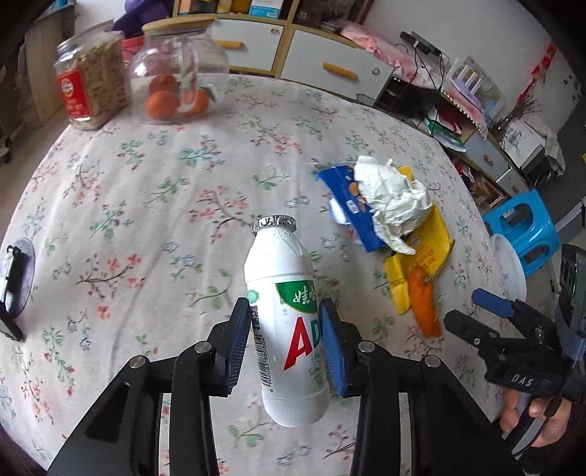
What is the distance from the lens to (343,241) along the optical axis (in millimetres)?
188

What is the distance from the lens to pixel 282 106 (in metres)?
0.27

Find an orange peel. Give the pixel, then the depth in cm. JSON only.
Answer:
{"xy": [423, 300], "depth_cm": 16.5}

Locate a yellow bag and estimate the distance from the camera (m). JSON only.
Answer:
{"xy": [425, 253], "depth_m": 0.201}

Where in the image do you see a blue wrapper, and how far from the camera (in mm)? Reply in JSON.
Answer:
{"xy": [344, 205], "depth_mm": 186}

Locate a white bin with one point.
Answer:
(509, 267)

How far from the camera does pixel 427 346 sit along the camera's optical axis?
0.537 feet

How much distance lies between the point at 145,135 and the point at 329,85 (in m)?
0.69

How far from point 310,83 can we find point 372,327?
2.541ft

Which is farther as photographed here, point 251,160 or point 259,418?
point 251,160

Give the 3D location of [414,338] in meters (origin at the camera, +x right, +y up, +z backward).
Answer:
(0.114, -0.082, -0.165)

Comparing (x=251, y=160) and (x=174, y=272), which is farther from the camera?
(x=251, y=160)

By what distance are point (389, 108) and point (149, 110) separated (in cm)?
82.6

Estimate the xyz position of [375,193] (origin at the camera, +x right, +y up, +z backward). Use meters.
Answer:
(0.078, 0.046, -0.183)

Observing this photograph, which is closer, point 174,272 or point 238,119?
point 174,272

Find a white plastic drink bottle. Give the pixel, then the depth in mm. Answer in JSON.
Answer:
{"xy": [286, 315], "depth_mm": 94}

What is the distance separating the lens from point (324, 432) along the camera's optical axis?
4.36 inches

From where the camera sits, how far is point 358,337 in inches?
3.19

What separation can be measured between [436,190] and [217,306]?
0.35m

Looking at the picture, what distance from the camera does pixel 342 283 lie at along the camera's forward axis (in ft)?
0.56

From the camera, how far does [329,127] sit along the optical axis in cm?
27.7

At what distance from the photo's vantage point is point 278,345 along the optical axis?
3.60 inches
